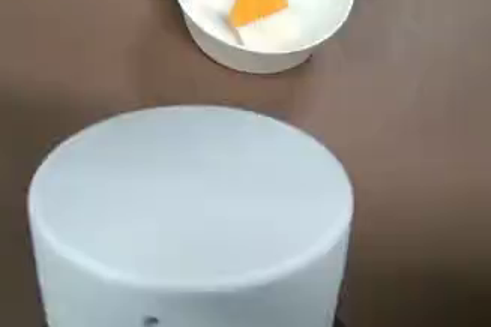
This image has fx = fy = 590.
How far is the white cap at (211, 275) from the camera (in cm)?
9.8
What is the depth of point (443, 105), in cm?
40.2
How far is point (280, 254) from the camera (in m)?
0.088
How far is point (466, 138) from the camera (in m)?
0.394
